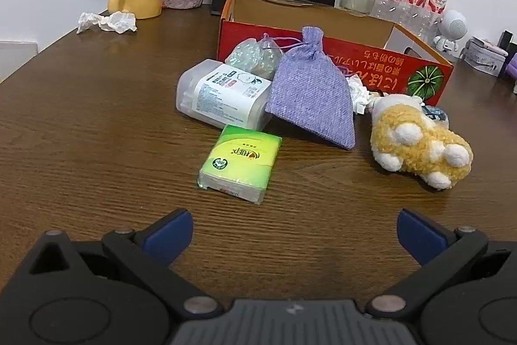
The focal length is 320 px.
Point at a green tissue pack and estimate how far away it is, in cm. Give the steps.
Position in the image: (239, 162)
Edges: (209, 153), (271, 171)
Span in pixels = √((271 − 209)² + (171 − 153)²) = 65 px
Physical span ≈ 4.9 cm
Depth = focal length × physical span / span in pixels = 320 × 4.9 / 65 = 24.1 cm
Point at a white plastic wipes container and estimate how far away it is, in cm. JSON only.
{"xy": [222, 95], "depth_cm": 27.6}
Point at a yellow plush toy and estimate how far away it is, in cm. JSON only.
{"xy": [420, 143], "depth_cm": 27.4}
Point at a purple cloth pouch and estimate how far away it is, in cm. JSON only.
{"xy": [312, 93], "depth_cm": 30.5}
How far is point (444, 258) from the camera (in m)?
0.076
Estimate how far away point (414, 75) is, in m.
0.423
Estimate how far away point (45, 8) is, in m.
0.663
